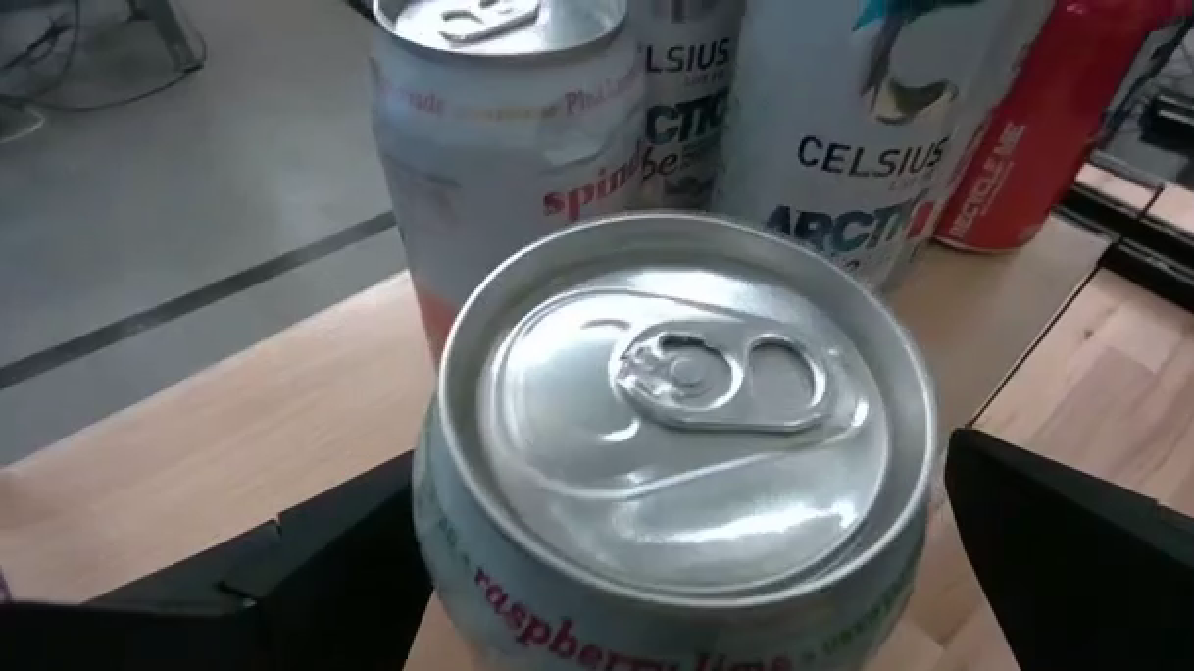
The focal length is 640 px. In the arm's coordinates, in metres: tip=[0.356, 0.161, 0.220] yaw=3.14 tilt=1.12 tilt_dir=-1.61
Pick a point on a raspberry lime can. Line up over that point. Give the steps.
Raspberry lime can: pixel (675, 481)
Going straight down, the gripper lands at: (690, 469)
Gap right in the image ≈ -0.007 m
Gap up in the image ≈ -0.023 m
Image right, in the arm's axes = (cos(yaw), sin(yaw)) = (cos(3.14), sin(3.14)) = (-1.000, 0.002)
Image up, in the arm's axes = (-sin(yaw), cos(yaw)) = (-0.002, -1.000)
Move = gap right × image right + gap up × image up = -0.007 × (-1.000, 0.002) + (-0.023) × (-0.002, -1.000) = (0.007, 0.023) m
New position = tip + move = (0.356, 0.161) + (0.007, 0.023) = (0.363, 0.184) m
Distance to move = √(0.007² + 0.023²) = 0.024 m
Already lined up (within 0.02 m)? 0.024 ≥ 0.02, so no
